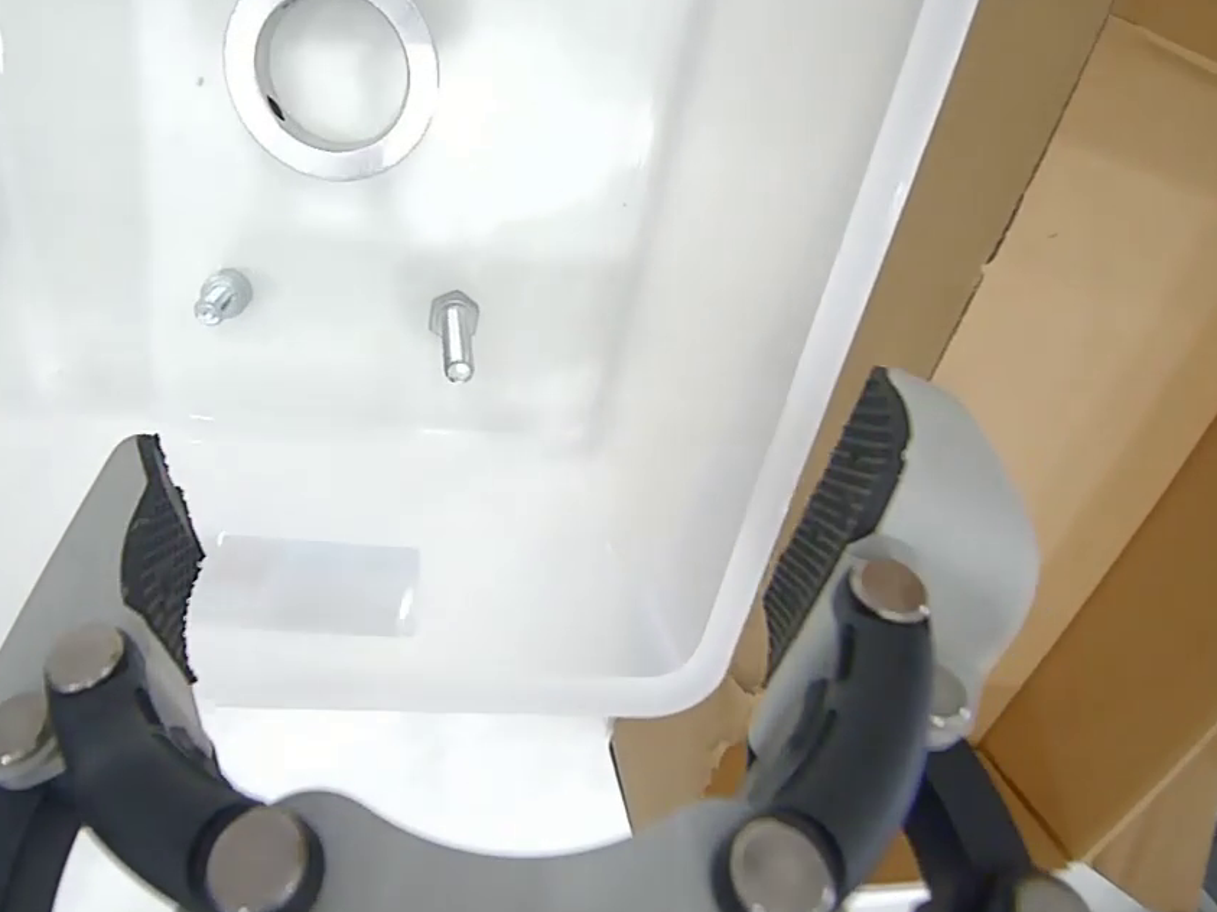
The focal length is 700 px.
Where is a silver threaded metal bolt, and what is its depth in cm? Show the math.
Pixel: (455, 313)
Endpoints: (449, 381), (455, 290)
Size in pixels = √((455 − 449)² + (381 − 290)²) = 91 px
Physical size ≈ 2.7 cm
Depth = focal length × physical size ÷ size in pixels = 700 × 2.7 ÷ 91 = 20.8 cm
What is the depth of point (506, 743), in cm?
30.4
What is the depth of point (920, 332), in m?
0.17
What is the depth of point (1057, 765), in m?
0.31
